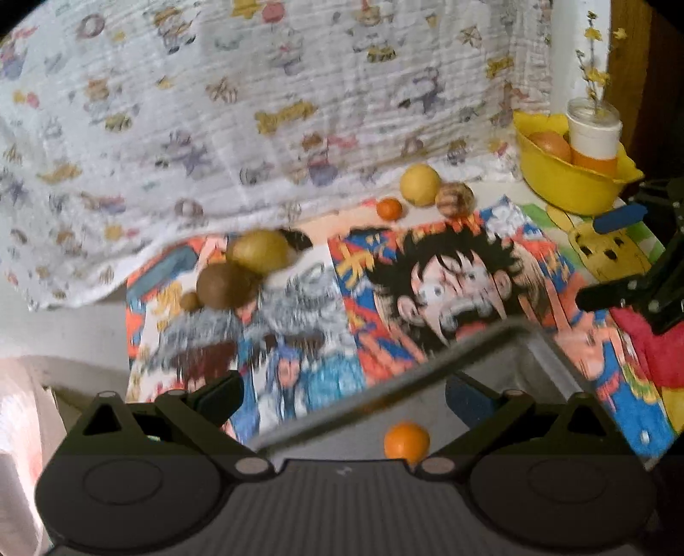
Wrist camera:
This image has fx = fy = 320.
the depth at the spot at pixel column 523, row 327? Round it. 28 cm.
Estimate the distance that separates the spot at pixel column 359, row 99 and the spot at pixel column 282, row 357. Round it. 31 cm.
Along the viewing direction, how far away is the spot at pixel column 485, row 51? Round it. 30 cm.
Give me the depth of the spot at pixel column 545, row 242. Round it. 32 cm.
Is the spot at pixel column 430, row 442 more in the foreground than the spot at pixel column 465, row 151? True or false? True.
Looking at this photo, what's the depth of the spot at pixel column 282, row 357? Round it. 30 cm.
